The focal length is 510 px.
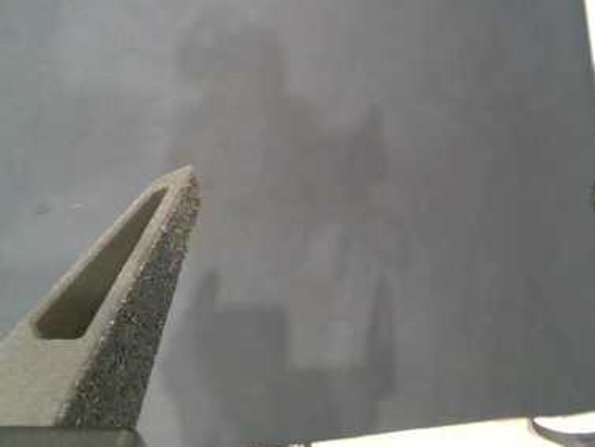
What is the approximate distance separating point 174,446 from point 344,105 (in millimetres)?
217

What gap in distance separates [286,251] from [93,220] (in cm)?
10.6

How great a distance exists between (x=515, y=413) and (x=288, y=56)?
0.265 metres

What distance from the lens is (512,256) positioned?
324mm

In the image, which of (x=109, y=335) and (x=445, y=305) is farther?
(x=445, y=305)

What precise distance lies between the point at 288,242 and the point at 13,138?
15.8 centimetres

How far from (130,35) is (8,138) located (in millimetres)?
87

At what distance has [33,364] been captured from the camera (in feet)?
0.253

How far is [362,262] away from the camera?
1.013 feet

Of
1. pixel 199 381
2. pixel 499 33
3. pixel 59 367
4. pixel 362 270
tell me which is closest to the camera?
pixel 59 367

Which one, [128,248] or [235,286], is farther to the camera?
[235,286]

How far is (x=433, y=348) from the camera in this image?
310mm

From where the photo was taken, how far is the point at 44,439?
67 millimetres

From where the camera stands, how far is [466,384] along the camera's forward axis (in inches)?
12.21

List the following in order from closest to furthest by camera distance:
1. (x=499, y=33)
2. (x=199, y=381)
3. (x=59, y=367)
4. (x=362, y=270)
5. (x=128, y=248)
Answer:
(x=59, y=367) → (x=128, y=248) → (x=199, y=381) → (x=362, y=270) → (x=499, y=33)

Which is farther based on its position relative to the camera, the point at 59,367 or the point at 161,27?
the point at 161,27

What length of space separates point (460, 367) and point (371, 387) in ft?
0.190

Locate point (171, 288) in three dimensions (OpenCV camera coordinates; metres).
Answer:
(-0.026, 0.014, 0.112)

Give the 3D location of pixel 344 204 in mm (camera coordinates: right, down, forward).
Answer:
(30, -12, 311)

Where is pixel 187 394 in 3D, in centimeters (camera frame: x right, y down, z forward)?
(-5.9, 9.2, 28.6)

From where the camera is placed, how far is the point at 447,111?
328 mm

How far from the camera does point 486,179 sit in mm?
327

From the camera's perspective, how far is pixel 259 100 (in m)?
0.310
